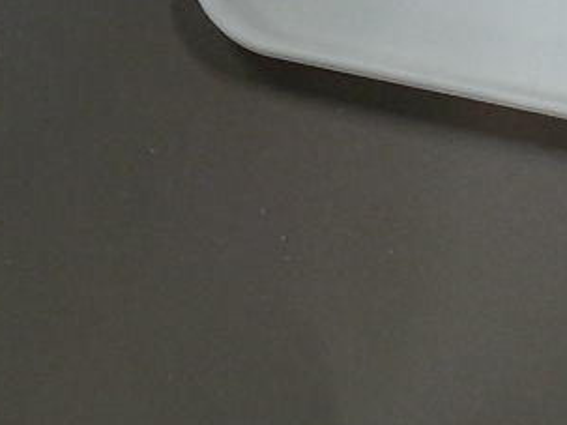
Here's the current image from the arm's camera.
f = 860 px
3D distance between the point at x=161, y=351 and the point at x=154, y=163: 2.4 in
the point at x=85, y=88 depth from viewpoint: 11.5 in
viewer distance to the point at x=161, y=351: 10.9 in
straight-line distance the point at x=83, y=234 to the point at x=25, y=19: 3.1 in
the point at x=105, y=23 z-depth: 11.6 in
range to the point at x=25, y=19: 11.7 in
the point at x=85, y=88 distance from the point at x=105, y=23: 1.0 in
